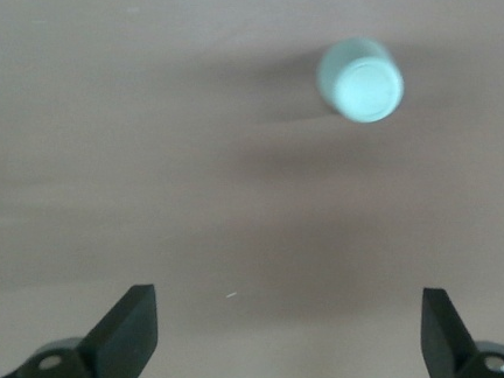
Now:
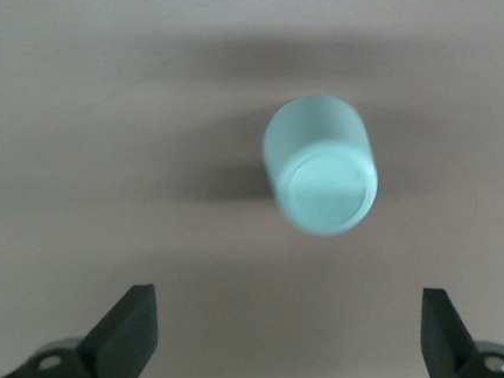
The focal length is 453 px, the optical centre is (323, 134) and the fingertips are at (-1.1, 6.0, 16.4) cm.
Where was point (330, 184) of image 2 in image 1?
[367, 83]
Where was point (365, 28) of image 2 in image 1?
out of view
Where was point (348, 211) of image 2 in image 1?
[381, 103]
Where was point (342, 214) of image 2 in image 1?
[377, 105]
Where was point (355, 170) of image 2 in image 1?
[385, 75]
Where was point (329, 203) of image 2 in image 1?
[368, 98]
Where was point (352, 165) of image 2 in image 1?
[383, 71]
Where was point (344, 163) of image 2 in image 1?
[377, 70]
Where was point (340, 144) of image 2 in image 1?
[373, 59]
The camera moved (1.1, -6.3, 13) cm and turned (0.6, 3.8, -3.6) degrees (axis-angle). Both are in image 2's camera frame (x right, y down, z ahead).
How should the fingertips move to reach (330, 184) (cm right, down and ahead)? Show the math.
Same point in image 1: (367, 83)
Lens distortion: small
Without the rotation = (367, 83) rotated by (-0.6, -3.8, 3.6) degrees = (340, 90)
Parallax in y = 90 - 184 = -94 px
Pixels from centre = 90 - 134 = -44 px
Depth = (focal length × move down - pixels from centre × move ahead) / parallax = (453 × (-6.3) - (-44) × 13) / (-94) = (-2853.9 - (-572)) / (-94) = -2281.9 / (-94) = 24.3 cm
Right of the camera = (x - centre x) × depth / focal length = (330 - 323) × 24.3 / 453 = 0.4 cm
Down from the camera = (y - centre y) × depth / focal length = (184 - 134) × 24.3 / 453 = 2.7 cm
Offset = (right, down, depth) - fingertips = (0.4, 2.7, 24.3) - (-1.1, 6.0, 16.4) = (1.5, -3.3, 7.9) cm
Would closing now pinch that exact spot? no
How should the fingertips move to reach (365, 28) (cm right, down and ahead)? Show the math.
Same point in image 1: out of view, so can't triangulate
Depth ≈ 31.1 cm
Right of the camera = (x - centre x) × depth / focal length = (365 - 323) × 31.1 / 453 = 2.9 cm
Down from the camera = (y - centre y) × depth / focal length = (28 - 134) × 31.1 / 453 = -7.3 cm
Offset = (right, down, depth) - fingertips = (2.9, -7.3, 31.1) - (-1.1, 6.0, 16.4) = (4.0, -13.3, 14.7) cm
Would closing now pinch that exact spot? no
